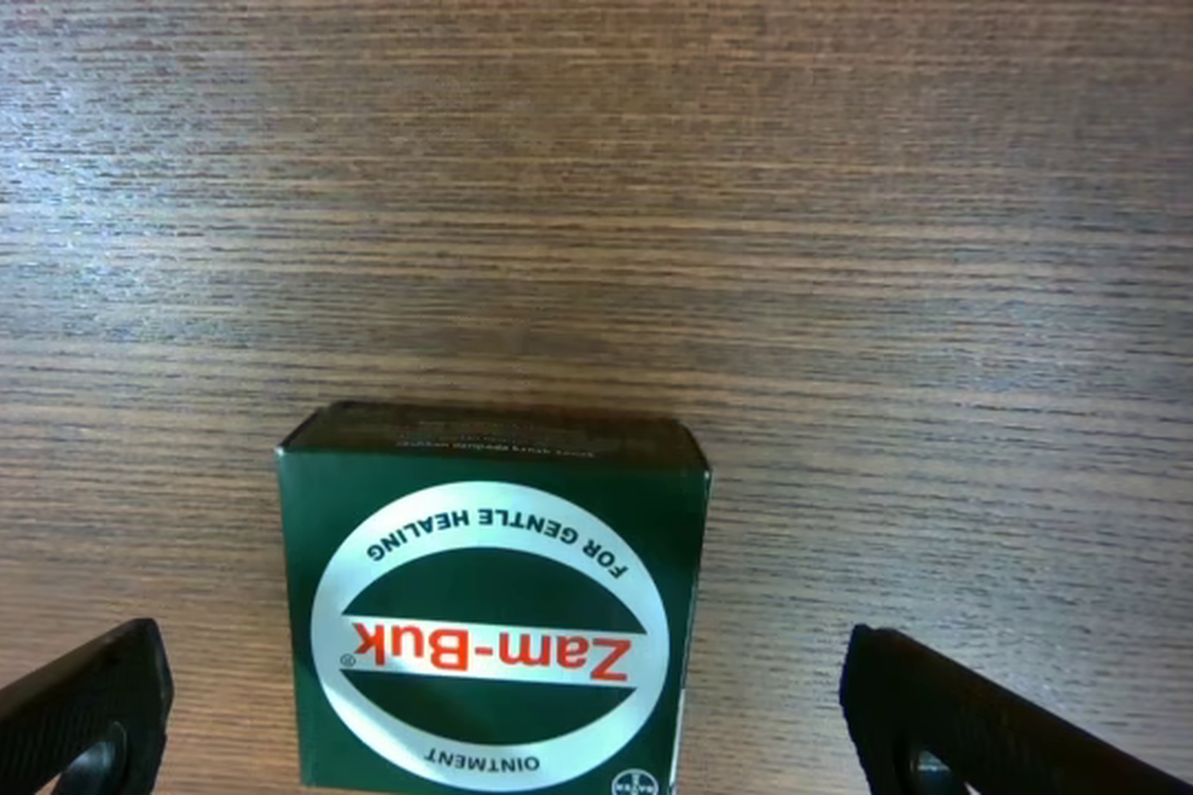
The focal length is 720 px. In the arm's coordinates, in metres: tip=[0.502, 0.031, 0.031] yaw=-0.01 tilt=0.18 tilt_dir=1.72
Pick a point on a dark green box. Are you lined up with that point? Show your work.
Dark green box: pixel (493, 528)
Going straight down, the gripper lands at: (525, 600)
Gap right in the picture ≈ -0.005 m
Gap up in the picture ≈ 0.012 m
Picture right, in the arm's axes = (cos(yaw), sin(yaw)) = (cos(-0.01), sin(-0.01)) = (1.000, -0.010)
Picture up, in the arm's axes = (-sin(yaw), cos(yaw)) = (0.010, 1.000)
Move = gap right × picture right + gap up × picture up = -0.005 × (1.000, -0.010) + 0.012 × (0.010, 1.000) = (-0.005, 0.012) m
Target = tip + move = (0.502, 0.031) + (-0.005, 0.012) = (0.497, 0.043) m
Length of the move = √((-0.005)² + 0.012²) = 0.013 m
Lined up (within 0.02 m)? 0.013 < 0.02, so yes
